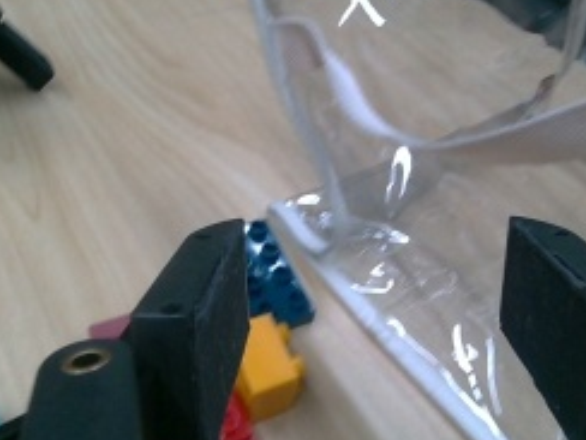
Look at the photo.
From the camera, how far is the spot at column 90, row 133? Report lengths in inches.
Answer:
It's about 13.1 in away.
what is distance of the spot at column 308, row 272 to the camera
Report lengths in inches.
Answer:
About 11.0 in.
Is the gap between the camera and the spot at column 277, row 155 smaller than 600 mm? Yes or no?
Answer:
yes
